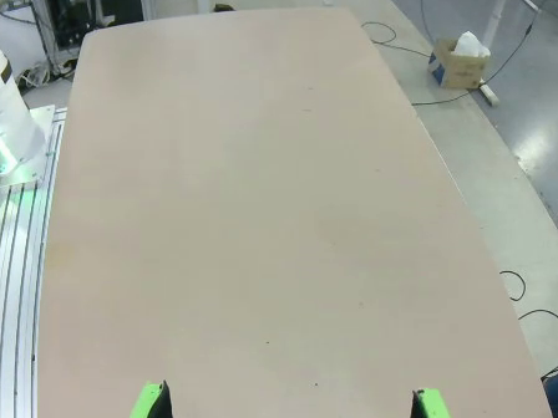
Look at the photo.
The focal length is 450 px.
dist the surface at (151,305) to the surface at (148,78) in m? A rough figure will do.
0.46 m

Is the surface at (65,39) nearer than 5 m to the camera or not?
Yes

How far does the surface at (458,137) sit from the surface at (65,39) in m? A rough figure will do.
2.23 m

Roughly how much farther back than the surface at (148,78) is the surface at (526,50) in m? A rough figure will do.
2.03 m

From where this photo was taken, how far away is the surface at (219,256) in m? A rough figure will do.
0.56 m

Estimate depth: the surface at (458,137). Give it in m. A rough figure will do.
2.13 m

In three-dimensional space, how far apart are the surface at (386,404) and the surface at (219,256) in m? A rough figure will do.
0.27 m

